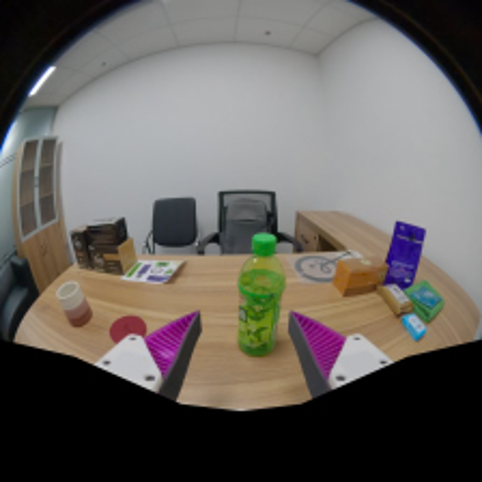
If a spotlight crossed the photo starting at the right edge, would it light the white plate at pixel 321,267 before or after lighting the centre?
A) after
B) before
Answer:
B
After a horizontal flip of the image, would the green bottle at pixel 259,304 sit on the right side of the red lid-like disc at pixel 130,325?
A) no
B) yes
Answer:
A
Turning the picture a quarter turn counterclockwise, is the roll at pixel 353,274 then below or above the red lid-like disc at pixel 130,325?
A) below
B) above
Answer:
B
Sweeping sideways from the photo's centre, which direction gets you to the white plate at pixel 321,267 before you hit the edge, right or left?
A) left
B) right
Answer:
B
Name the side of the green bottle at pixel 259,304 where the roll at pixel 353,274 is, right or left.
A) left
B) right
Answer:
B
